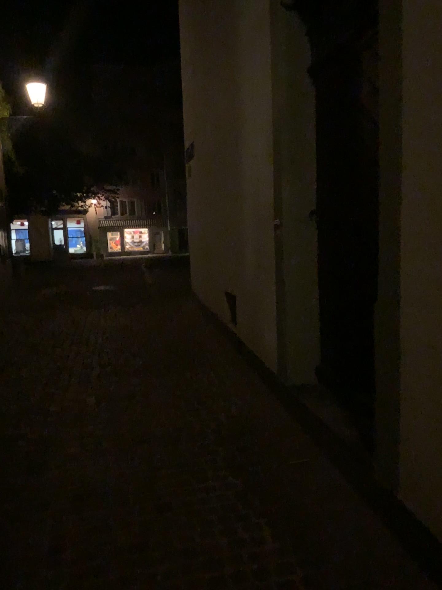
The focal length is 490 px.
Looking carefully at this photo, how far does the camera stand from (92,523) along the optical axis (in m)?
2.44

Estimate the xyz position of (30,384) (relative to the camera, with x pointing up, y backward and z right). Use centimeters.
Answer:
(-88, -448, -173)

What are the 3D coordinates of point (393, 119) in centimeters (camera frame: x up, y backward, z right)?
(71, -207, 73)

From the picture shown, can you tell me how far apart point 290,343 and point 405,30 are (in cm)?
235

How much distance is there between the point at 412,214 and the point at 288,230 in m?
1.70

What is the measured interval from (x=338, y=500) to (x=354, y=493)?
4.1 inches

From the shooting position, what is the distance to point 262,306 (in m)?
4.28

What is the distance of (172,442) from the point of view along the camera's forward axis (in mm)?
3244

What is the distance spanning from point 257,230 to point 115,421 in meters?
1.98

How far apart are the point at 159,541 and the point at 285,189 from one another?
8.15 feet

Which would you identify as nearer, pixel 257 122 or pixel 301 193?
pixel 301 193

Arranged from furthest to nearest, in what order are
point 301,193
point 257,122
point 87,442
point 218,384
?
point 218,384, point 257,122, point 301,193, point 87,442

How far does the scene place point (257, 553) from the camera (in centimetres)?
218

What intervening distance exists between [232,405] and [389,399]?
5.93ft

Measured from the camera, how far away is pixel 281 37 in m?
3.66

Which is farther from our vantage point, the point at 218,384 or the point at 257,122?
the point at 218,384

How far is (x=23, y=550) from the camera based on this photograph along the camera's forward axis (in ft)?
7.50

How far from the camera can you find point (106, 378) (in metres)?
4.56

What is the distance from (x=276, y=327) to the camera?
3900 mm

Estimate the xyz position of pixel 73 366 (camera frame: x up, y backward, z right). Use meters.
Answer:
(-0.79, -4.96, -1.48)

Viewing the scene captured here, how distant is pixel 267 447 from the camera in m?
3.12

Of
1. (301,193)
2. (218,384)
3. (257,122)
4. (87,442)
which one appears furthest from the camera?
(218,384)
